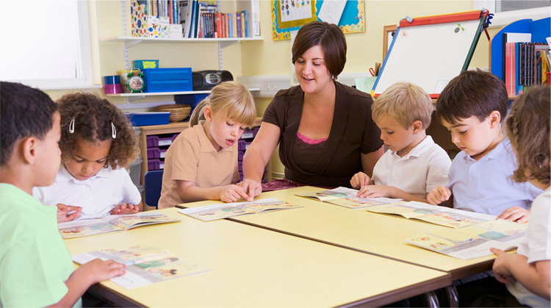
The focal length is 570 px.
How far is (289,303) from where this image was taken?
3.31 ft

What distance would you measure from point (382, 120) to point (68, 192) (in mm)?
1139

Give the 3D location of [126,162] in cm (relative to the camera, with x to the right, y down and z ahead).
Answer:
(-50, 3, 191)

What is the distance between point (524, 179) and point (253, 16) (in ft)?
12.3

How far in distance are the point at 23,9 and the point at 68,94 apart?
2584 mm

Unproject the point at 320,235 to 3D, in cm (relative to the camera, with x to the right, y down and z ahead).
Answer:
(12, 21, 149)

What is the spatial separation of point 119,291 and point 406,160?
1302mm

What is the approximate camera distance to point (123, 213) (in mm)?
1896

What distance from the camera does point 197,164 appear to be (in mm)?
2277

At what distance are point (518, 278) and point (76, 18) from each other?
151 inches

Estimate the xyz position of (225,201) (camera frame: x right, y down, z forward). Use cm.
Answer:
(-18, 17, 201)

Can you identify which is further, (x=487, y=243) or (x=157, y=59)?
(x=157, y=59)

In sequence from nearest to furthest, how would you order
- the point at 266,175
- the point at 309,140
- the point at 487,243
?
1. the point at 487,243
2. the point at 309,140
3. the point at 266,175

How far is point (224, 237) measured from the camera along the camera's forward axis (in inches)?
58.4

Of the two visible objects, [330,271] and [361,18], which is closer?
[330,271]

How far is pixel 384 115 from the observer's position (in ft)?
6.95

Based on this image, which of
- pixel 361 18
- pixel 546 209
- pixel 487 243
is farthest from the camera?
pixel 361 18

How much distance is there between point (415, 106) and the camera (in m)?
2.09

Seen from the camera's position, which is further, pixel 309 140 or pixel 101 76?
pixel 101 76

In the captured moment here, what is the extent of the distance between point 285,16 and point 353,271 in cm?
364

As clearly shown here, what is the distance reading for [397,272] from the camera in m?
1.17

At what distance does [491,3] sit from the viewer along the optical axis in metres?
3.21

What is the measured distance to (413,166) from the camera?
2074mm
